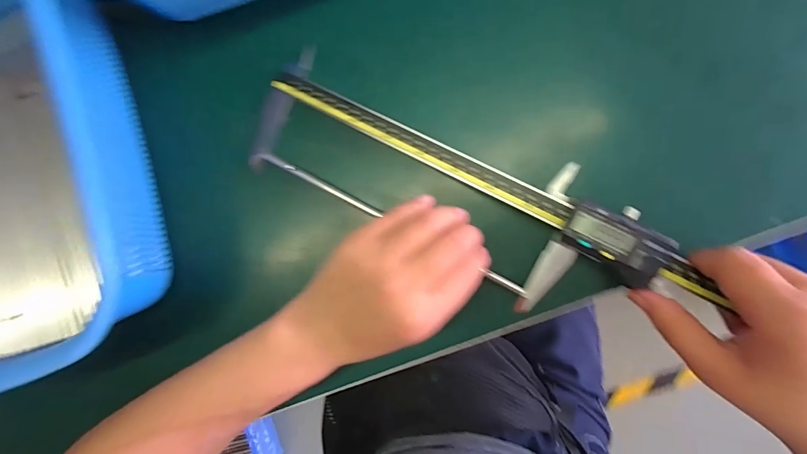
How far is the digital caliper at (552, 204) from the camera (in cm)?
24.5
